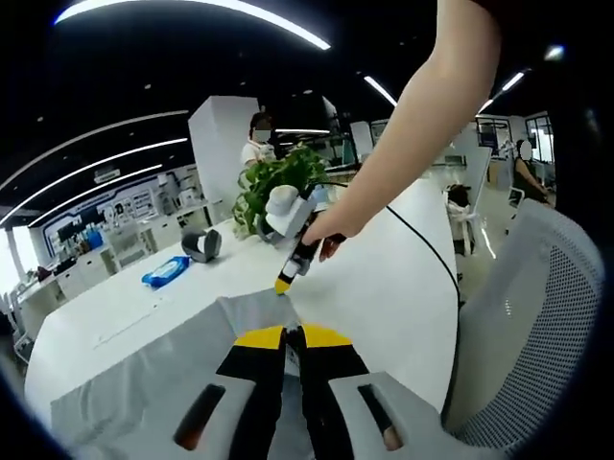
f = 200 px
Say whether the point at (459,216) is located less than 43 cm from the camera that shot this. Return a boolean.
false
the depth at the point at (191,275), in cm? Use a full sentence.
The point at (191,275) has a depth from the camera of 54.9 cm.
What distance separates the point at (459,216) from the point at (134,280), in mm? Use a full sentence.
The estimated distance from the point at (134,280) to the point at (459,216) is 1441 mm.
